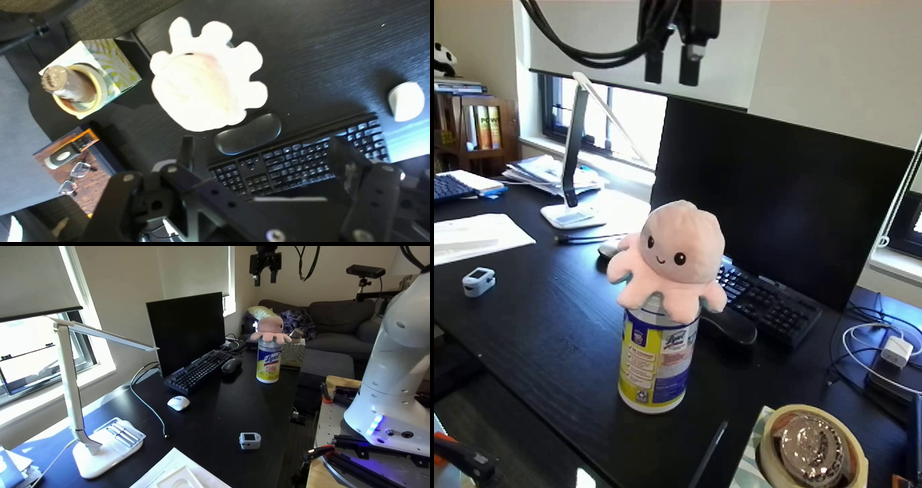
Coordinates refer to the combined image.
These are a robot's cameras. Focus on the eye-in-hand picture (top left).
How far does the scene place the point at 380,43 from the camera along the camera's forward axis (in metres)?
0.54

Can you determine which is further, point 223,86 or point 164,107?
point 164,107

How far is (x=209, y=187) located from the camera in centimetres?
9.5

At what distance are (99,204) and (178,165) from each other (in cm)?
3.8

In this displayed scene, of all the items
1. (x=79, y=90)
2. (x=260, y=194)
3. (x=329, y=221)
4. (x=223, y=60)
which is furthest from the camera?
(x=260, y=194)

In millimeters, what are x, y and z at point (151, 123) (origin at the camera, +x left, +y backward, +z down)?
(170, -638, 7)

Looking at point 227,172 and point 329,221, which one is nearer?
point 329,221

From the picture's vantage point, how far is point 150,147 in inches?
26.06

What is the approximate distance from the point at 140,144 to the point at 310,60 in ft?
1.55

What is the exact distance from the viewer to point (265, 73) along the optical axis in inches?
22.84

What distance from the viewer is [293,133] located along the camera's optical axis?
2.064 feet

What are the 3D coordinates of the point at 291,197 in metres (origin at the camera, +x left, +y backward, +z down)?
(-0.201, -0.657, 0.202)

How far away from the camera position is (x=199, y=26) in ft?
1.80

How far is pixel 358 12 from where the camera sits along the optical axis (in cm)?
52.4

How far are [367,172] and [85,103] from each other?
49.8 cm

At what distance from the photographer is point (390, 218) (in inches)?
3.09

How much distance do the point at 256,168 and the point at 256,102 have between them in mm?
328

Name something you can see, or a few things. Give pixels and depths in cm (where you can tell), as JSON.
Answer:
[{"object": "clear vessel", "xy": [72, 87]}, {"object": "tape roll", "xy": [101, 88], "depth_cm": 45.3}, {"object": "leaf-patterned box", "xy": [112, 64], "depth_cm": 50.2}]
